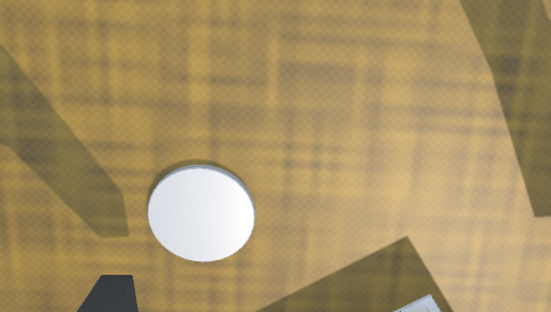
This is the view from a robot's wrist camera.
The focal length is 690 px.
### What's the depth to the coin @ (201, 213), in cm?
14.7 cm

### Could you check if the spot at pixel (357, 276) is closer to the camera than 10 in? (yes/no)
yes

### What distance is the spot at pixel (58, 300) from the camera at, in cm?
16.0 cm

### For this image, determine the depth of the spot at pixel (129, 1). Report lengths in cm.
13.2 cm

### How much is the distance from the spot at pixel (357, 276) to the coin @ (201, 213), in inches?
1.5 in

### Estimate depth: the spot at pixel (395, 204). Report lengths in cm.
14.6 cm

